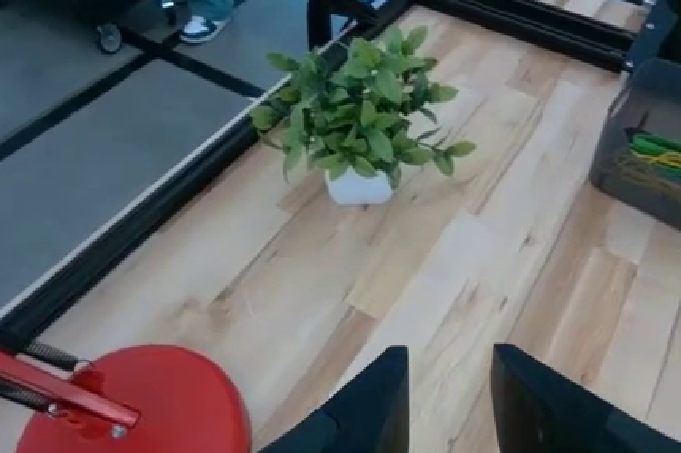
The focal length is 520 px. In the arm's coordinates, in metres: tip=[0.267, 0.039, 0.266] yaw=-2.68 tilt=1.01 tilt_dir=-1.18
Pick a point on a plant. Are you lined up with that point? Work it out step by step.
Plant: pixel (344, 106)
Where the gripper would land if it went straight down: below the picture
Gap right in the picture: about -0.045 m
Gap up in the picture: about 0.287 m
Picture right, in the arm's axes = (cos(yaw), sin(yaw)) = (cos(-2.68), sin(-2.68)) = (-0.895, -0.445)
Picture up, in the arm's axes = (-sin(yaw), cos(yaw)) = (0.445, -0.895)
Move = gap right * picture right + gap up * picture up = -0.045 * (-0.895, -0.445) + 0.287 * (0.445, -0.895) = (0.168, -0.237) m
Target = tip + move = (0.267, 0.039) + (0.168, -0.237) = (0.435, -0.198) m
Distance to move = sqrt(0.168^2 + (-0.237)^2) = 0.291 m
Lined up (within 0.02 m)? 0.291 >= 0.02, so no
